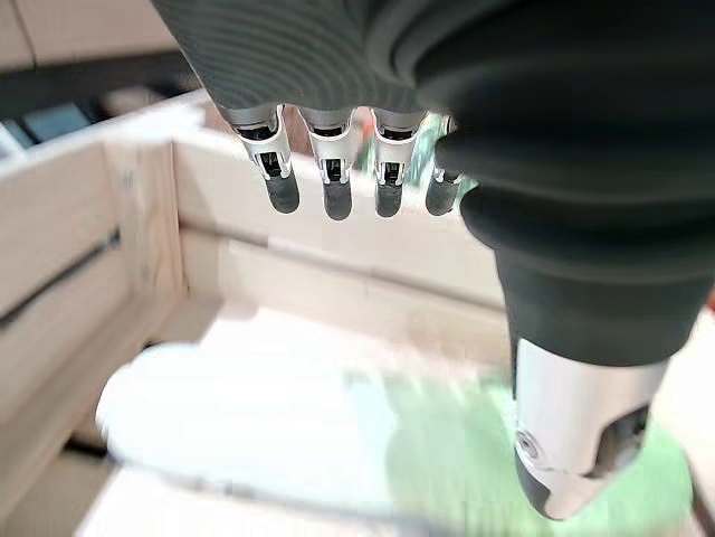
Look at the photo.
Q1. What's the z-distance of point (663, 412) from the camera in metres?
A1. 0.223 m.

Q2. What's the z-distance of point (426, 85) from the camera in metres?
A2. 0.059 m.

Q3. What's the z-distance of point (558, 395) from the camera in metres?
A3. 0.075 m.

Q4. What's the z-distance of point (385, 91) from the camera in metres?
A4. 0.073 m.

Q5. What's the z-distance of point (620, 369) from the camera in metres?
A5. 0.067 m.

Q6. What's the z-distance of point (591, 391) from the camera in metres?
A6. 0.070 m.

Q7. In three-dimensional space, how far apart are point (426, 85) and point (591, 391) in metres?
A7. 0.066 m.

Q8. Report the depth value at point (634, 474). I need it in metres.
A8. 0.193 m.

